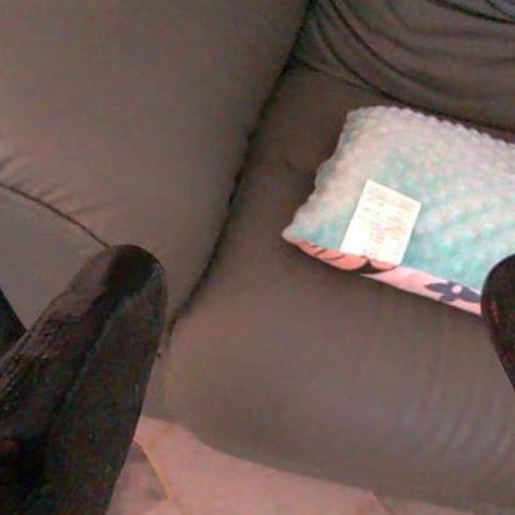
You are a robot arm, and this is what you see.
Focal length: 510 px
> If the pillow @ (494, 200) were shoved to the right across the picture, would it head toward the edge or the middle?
the edge
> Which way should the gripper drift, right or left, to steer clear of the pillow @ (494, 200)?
left
